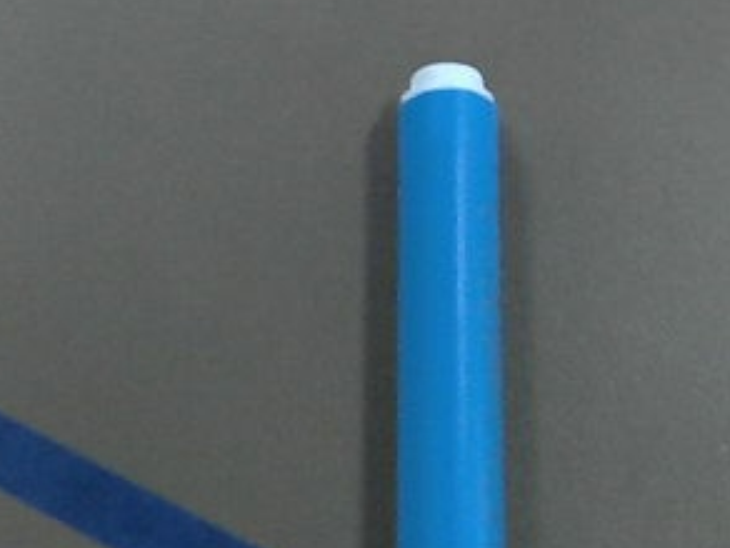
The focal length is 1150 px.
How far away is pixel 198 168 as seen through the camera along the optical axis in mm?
192

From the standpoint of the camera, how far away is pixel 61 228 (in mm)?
191

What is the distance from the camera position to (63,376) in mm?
185

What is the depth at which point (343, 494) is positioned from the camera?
180 millimetres

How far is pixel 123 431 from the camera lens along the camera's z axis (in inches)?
7.21

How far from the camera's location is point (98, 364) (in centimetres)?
18.6

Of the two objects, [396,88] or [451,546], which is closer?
[451,546]

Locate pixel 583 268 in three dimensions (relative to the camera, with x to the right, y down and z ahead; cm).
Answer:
(3.5, -0.1, 18.6)

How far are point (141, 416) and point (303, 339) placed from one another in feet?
0.092

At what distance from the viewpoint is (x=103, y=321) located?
0.187 m

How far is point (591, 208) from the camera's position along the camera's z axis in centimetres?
18.8

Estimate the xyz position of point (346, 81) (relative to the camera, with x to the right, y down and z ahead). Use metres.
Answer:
(-0.003, -0.033, 0.194)

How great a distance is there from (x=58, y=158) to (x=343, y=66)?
2.00 inches

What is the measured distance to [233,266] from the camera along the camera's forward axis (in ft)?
0.617

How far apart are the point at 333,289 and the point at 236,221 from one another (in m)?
0.020

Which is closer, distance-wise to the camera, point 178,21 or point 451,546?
point 451,546

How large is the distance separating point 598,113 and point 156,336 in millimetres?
81

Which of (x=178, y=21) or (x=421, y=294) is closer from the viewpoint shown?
(x=421, y=294)

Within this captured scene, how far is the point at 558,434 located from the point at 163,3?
3.87 inches

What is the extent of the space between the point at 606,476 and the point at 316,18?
0.089 meters

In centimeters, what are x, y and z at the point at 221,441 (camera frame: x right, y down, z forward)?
(-2.2, 2.6, 18.2)
